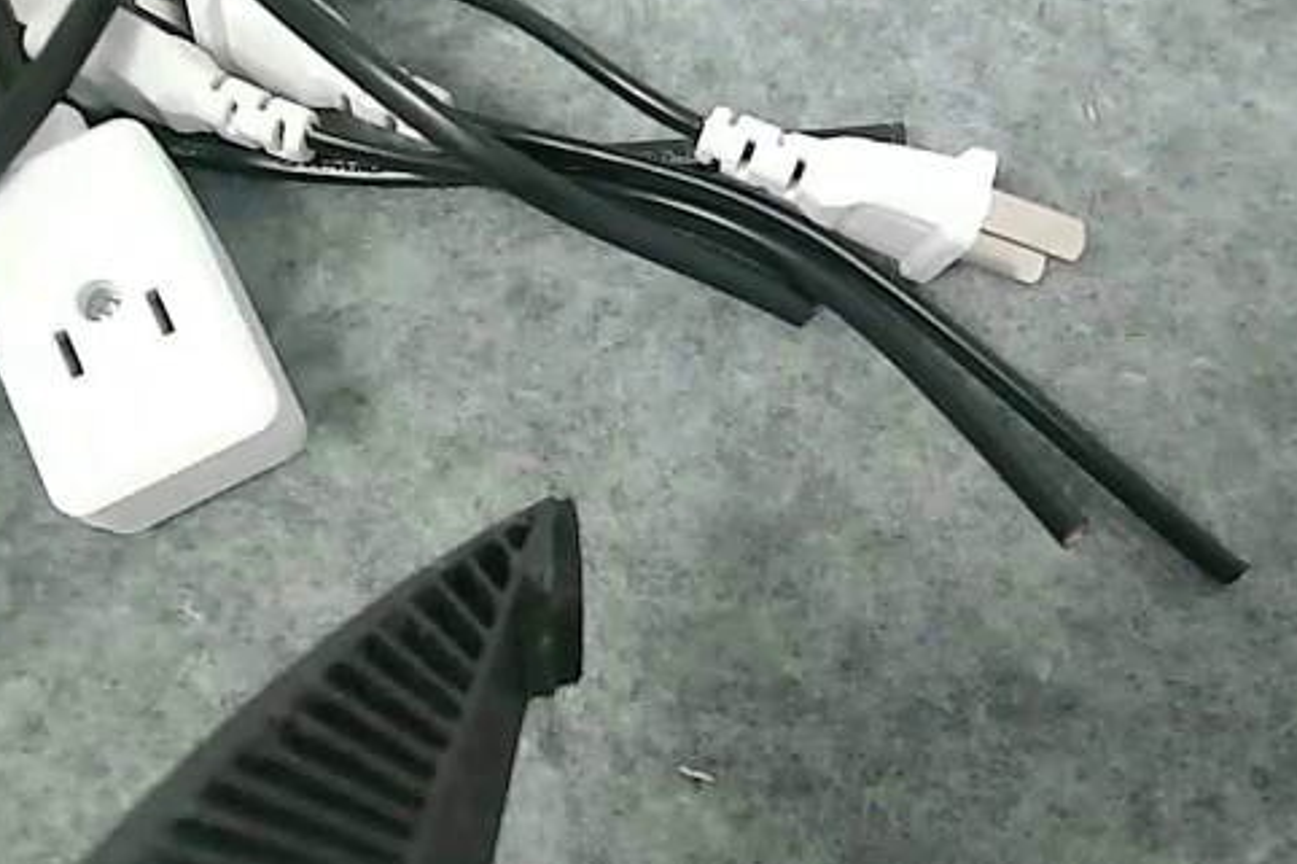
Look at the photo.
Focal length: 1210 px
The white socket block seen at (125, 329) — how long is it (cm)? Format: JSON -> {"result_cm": 5.1}
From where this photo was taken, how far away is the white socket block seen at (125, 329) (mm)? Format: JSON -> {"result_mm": 153}
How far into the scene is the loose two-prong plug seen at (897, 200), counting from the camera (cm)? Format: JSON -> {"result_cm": 16.6}
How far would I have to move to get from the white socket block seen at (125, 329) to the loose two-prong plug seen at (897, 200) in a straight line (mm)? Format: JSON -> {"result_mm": 102}
